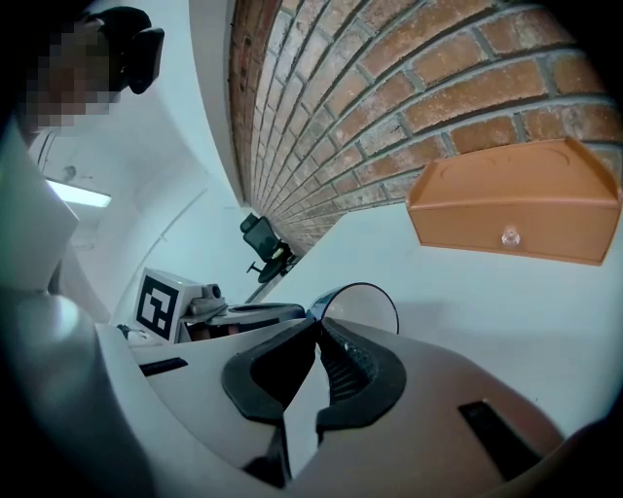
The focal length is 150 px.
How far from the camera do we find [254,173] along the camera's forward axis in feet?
3.09

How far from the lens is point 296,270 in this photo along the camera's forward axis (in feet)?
1.44

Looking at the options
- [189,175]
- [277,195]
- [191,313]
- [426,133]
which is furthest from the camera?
[189,175]

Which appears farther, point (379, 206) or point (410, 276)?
point (379, 206)

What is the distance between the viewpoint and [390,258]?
22.8 centimetres

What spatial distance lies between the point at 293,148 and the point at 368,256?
0.45 m

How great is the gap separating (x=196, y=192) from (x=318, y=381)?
3.06 meters

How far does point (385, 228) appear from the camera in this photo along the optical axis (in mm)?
300

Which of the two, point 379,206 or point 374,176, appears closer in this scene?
point 374,176

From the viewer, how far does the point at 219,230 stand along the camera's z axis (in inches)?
88.86

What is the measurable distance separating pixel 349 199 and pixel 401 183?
19.6 cm

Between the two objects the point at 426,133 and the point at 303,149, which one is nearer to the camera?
the point at 426,133

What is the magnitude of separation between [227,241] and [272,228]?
1.01 meters

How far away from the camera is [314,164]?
1.497 feet

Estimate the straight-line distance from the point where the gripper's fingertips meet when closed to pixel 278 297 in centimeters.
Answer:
30.9

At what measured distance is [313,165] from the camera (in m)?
0.46

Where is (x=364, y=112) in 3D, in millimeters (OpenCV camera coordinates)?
(88, -262, 220)

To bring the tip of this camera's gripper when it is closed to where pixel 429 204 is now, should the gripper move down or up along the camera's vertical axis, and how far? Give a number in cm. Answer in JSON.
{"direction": "up", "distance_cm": 10.3}

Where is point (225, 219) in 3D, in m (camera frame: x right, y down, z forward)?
(-1.622, -0.479, 2.281)

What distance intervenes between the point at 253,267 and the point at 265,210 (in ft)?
2.61

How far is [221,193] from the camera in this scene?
221.8cm

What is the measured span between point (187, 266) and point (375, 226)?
3000 mm

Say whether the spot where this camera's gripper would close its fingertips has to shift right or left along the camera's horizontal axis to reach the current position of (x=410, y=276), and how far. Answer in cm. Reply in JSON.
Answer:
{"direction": "right", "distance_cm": 12.9}

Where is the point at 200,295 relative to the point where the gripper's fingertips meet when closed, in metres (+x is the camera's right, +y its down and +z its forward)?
(-0.134, 0.004, 0.036)

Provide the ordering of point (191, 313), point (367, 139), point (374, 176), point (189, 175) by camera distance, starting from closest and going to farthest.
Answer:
point (191, 313)
point (367, 139)
point (374, 176)
point (189, 175)

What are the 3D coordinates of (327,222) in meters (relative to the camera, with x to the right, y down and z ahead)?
(0.043, -0.122, 0.721)

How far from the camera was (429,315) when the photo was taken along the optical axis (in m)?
0.12
